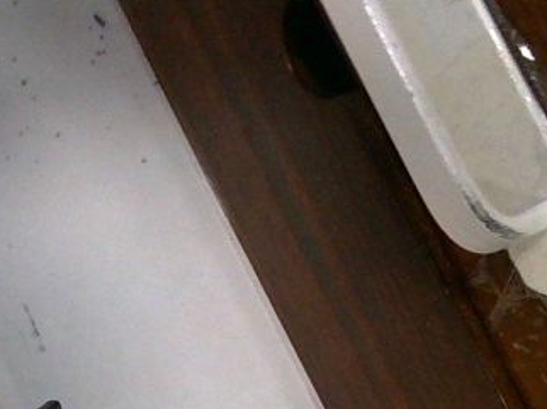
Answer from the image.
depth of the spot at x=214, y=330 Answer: 0.306m
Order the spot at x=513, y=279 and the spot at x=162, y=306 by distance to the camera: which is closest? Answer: the spot at x=513, y=279
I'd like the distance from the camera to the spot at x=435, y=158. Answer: 0.173m
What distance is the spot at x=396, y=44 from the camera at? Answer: 0.177m
